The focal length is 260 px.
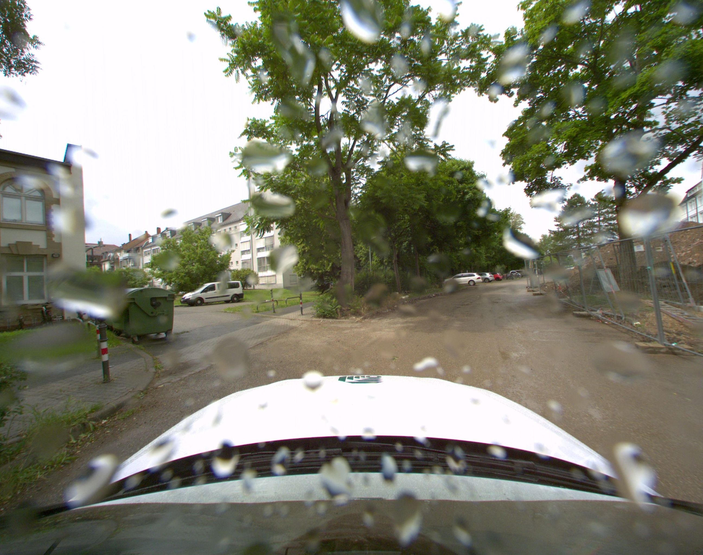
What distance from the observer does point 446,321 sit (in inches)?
321

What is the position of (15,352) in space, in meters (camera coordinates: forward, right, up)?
(5.84, -7.57, -1.68)

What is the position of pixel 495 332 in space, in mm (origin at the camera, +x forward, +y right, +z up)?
(6609, 3506, -1392)

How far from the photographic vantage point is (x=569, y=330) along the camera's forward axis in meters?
6.28

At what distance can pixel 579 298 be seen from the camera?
32.8 ft

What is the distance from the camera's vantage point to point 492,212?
71.2 ft

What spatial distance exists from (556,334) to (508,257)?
55.1 meters

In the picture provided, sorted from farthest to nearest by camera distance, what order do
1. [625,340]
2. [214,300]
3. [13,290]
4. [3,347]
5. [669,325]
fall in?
[214,300] → [13,290] → [3,347] → [669,325] → [625,340]

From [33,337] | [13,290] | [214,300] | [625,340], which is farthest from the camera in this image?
[214,300]

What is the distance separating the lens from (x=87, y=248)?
45.0 ft

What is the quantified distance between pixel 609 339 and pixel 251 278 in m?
38.9

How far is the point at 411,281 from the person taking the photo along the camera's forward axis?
21449 millimetres

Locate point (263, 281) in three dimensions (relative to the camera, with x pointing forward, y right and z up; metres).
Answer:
(42.45, -14.96, -0.96)

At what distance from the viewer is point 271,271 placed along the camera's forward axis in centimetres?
4157

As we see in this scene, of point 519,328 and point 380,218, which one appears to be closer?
point 519,328

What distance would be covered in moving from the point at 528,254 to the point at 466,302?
2789 inches

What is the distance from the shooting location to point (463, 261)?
3737cm

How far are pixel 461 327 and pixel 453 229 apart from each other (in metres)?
16.8

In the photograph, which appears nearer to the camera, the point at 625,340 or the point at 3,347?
the point at 625,340

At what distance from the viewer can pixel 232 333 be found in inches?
312

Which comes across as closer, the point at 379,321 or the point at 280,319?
the point at 379,321

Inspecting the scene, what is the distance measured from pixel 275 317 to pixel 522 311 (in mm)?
9344

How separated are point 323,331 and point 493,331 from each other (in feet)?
14.9
